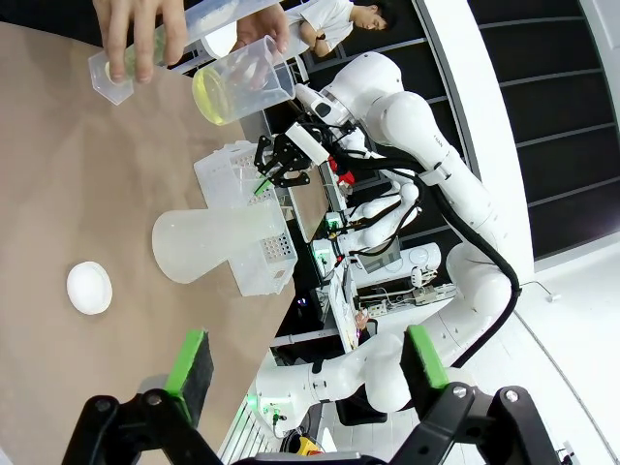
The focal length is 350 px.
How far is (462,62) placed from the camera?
12.010 ft

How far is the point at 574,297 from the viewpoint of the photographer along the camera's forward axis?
3.462 metres

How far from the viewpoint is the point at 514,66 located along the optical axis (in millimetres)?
3543

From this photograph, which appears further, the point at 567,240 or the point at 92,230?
the point at 567,240

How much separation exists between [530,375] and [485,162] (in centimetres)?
259.8

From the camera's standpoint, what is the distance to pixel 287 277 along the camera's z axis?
714 millimetres

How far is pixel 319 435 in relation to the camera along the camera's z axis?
108.5 centimetres

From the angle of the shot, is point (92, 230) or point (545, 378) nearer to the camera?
point (92, 230)

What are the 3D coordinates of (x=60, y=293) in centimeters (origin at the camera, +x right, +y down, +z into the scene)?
(-23.1, 5.0, 26.7)

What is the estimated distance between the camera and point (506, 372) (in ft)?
9.760

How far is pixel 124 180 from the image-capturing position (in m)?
0.402

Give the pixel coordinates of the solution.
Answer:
(215, 97)

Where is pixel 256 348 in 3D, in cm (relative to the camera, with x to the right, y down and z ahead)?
(-10.0, 21.0, 64.9)

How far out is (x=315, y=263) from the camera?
6.313 ft

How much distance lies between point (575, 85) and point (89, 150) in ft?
17.542

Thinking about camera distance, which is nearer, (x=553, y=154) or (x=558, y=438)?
(x=558, y=438)

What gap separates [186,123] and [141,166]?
0.201 meters

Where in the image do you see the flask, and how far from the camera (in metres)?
(218, 242), 0.421 metres

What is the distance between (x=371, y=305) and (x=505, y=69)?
3.753 meters
